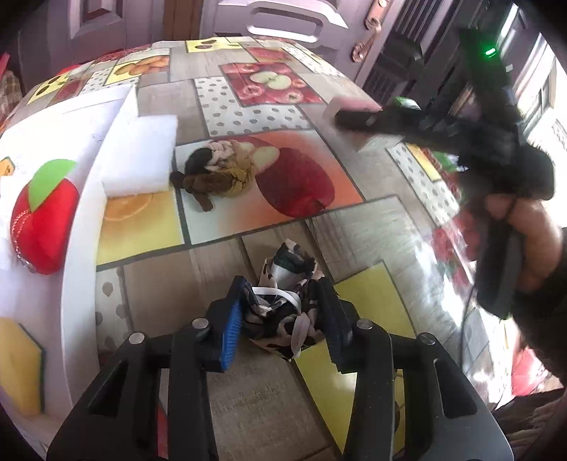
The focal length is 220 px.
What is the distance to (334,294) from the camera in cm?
9.9

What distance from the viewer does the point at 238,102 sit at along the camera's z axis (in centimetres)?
22.9

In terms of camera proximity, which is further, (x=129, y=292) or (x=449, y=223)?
(x=449, y=223)

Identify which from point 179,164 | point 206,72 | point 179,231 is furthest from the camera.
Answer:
point 206,72

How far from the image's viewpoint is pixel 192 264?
130 millimetres

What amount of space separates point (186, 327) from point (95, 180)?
4.48 inches

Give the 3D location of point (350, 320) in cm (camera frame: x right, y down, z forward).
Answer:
(2.9, 3.6, 8.1)

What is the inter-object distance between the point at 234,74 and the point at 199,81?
0.057m

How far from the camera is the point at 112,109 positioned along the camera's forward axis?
15.7cm

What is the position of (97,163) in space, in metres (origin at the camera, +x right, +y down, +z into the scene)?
(-0.121, -0.045, 0.101)

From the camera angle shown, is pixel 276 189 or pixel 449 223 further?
pixel 449 223

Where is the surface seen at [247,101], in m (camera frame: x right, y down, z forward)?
(-0.040, -0.161, 0.233)

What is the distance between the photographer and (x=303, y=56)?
0.351m

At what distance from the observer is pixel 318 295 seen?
0.104m

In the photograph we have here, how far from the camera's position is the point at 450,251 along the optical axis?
0.632 feet

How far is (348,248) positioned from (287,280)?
2.51 inches

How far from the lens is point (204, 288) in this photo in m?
0.124

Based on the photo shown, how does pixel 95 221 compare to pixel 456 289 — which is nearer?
pixel 95 221

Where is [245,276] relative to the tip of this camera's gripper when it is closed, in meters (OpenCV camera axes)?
(-0.022, -0.007, 0.005)

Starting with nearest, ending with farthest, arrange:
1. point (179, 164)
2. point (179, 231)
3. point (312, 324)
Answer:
point (312, 324)
point (179, 231)
point (179, 164)

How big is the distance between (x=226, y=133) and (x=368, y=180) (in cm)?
15.1

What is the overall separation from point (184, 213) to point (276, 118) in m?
0.154

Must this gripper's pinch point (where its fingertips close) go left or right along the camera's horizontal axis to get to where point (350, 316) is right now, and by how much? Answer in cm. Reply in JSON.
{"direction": "right", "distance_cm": 3.0}

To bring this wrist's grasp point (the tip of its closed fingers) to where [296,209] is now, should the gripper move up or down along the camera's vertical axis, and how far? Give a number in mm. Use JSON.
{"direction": "up", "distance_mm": 53}

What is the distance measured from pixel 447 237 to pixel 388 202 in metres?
0.092

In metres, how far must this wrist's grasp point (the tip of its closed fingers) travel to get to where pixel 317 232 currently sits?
0.057

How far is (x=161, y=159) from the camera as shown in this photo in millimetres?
134
